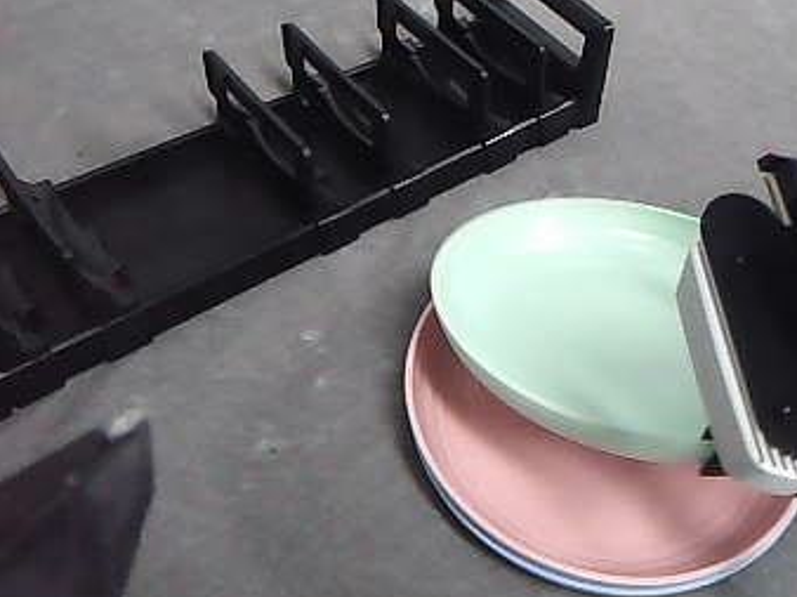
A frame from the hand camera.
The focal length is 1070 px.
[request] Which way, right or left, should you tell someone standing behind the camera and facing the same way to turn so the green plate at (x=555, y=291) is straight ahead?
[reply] right
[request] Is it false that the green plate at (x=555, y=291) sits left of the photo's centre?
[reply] yes
